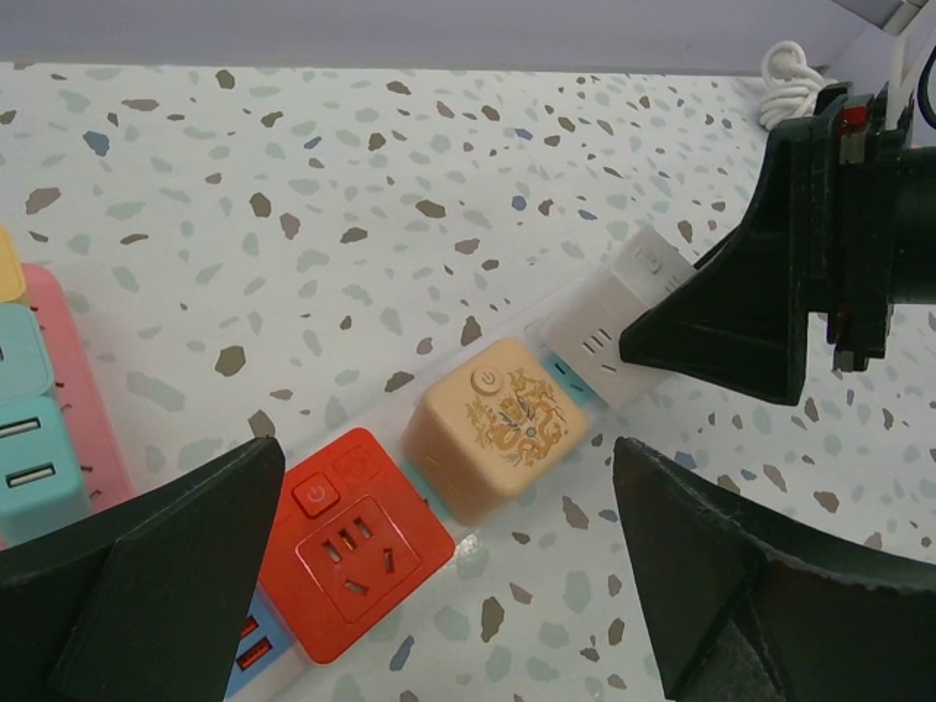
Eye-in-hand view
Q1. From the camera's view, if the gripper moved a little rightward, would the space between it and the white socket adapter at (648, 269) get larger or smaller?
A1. Smaller.

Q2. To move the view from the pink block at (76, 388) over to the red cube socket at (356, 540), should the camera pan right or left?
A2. Right.

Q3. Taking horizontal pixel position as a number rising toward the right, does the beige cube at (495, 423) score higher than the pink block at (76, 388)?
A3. Yes.

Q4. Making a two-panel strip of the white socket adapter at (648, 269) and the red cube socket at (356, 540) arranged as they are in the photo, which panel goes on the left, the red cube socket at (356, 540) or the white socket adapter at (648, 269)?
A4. The red cube socket.

